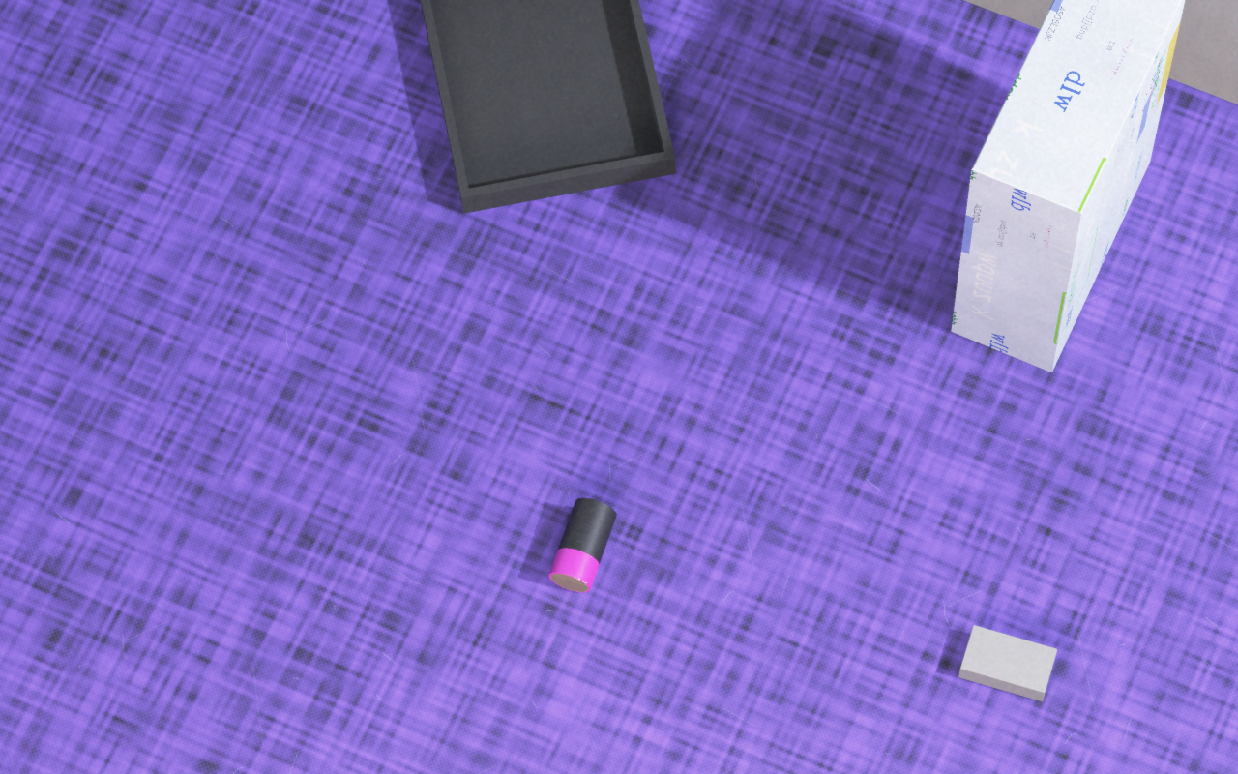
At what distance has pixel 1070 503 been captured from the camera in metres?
2.32

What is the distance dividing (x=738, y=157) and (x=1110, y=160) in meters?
0.30

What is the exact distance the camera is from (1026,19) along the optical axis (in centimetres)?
268.6

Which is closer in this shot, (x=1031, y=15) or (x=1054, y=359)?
(x=1054, y=359)

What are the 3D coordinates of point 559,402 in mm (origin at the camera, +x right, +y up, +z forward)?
(-36, -10, 2355)

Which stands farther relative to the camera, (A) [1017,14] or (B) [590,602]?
(A) [1017,14]

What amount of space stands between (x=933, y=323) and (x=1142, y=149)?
0.16 metres

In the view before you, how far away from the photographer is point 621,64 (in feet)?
8.02

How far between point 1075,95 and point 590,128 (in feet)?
1.19

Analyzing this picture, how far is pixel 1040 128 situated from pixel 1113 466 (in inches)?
9.86

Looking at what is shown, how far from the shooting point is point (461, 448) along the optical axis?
2344mm

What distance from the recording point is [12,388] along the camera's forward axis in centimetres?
236.8

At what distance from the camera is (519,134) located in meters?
2.43

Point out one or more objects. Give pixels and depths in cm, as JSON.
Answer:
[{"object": "box", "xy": [1061, 172], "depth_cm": 216.8}, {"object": "block", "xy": [1008, 663], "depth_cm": 226.3}]

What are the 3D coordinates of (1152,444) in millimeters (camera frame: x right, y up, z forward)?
(319, -34, 2334)

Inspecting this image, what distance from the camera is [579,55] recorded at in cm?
244.8

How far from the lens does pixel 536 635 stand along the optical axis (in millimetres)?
2294

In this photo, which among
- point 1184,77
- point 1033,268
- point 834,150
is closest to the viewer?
point 1033,268
